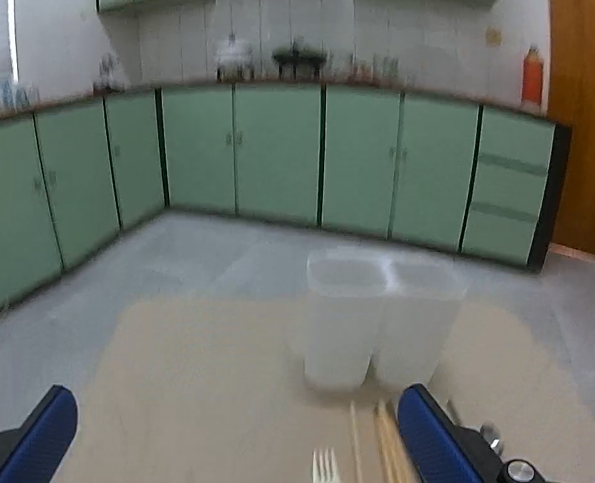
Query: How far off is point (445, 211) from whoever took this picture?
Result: approximately 177.9 centimetres
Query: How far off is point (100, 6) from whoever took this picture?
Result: approximately 195.0 centimetres
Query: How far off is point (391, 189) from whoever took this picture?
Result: approximately 183.1 centimetres
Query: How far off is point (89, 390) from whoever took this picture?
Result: approximately 34.4 centimetres
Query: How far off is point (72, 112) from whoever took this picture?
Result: approximately 141.1 centimetres
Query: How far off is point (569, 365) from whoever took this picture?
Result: approximately 113.3 centimetres
